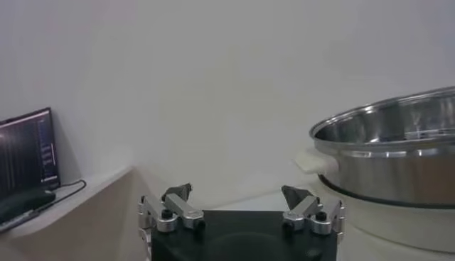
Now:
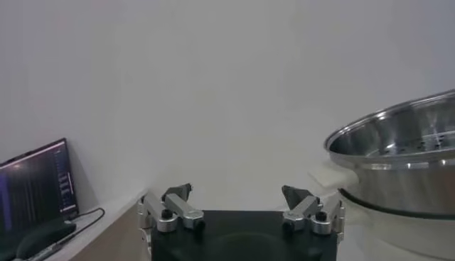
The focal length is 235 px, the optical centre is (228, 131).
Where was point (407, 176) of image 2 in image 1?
[384, 164]
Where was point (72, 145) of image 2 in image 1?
[57, 116]
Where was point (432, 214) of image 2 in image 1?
[403, 202]
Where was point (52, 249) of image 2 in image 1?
[29, 215]
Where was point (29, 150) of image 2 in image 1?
[11, 116]
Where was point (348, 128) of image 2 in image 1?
[335, 119]
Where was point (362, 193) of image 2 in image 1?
[340, 180]
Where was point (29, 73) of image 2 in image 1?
[13, 35]
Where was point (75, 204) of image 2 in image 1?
[57, 175]
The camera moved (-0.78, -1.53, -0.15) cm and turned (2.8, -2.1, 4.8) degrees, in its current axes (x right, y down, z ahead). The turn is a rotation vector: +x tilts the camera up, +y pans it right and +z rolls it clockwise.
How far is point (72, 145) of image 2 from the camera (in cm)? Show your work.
In image 1: (57, 116)
Lens distortion: small
Corrected for the turn = (57, 116) rotated by (-2.8, 2.1, -4.8) degrees = (70, 141)
Disparity in y = 141 − 145 = -4 px, too small to triangulate
Depth ≈ 77.4 cm
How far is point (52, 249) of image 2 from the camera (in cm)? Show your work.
In image 1: (29, 215)
Lens distortion: small
Corrected for the turn = (29, 215) rotated by (-2.8, 2.1, -4.8) degrees = (48, 241)
Disparity in y = 241 − 249 = -8 px, too small to triangulate
Depth ≈ 44.4 cm
